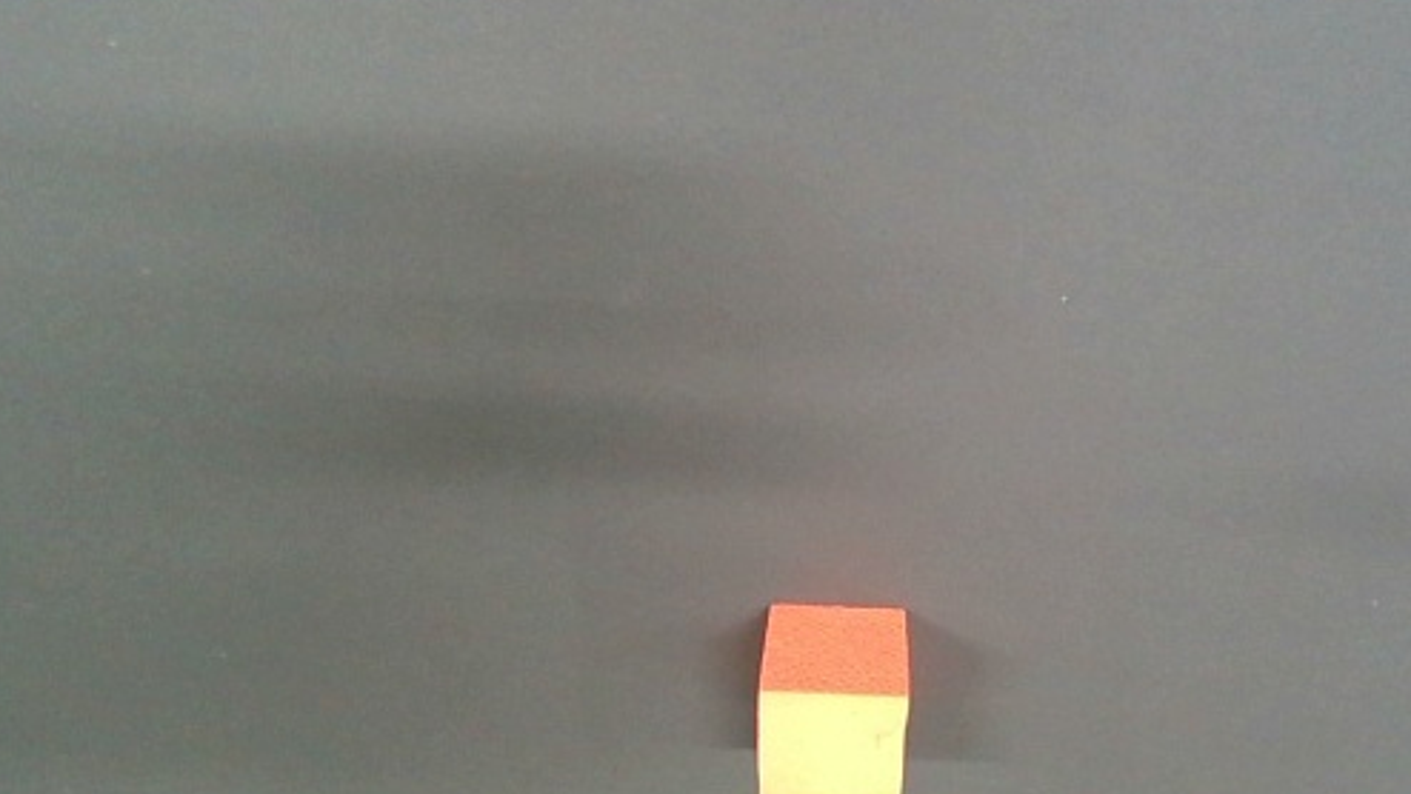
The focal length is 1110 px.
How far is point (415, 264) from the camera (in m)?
0.423
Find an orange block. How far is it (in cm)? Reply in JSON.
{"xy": [838, 661], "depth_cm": 45.8}
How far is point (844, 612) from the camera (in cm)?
48.7
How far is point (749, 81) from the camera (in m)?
0.389
